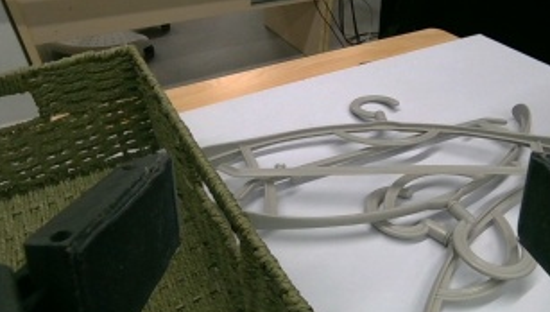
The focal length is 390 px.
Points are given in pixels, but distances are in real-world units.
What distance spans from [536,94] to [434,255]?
364mm

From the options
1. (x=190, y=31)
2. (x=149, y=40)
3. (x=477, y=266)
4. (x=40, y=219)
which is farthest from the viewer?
(x=190, y=31)

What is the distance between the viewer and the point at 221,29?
7.095 feet

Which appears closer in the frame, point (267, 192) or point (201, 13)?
point (267, 192)

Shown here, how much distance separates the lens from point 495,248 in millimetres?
320

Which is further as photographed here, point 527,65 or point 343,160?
point 527,65

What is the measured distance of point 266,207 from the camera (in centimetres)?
35.5

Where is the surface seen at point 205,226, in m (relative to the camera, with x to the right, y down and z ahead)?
(-0.051, 0.053, 0.297)

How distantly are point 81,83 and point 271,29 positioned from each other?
193.3 centimetres

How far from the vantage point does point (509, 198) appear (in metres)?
0.36

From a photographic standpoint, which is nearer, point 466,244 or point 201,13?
point 466,244

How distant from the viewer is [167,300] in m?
0.28

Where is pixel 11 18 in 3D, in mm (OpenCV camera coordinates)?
(-774, -406, 1202)

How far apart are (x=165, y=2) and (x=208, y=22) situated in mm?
866

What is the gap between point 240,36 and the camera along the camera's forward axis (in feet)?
6.84

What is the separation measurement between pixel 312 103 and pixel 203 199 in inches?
10.54

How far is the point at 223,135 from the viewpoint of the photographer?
446 millimetres

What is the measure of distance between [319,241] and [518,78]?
1.469ft

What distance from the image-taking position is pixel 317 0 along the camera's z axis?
1.69m

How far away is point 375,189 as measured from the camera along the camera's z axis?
38.0 centimetres

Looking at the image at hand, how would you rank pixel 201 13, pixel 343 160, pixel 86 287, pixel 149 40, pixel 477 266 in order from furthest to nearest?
pixel 149 40 → pixel 201 13 → pixel 343 160 → pixel 477 266 → pixel 86 287

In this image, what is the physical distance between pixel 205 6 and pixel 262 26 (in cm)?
78.2

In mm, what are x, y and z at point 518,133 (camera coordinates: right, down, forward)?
(280, -26, 423)
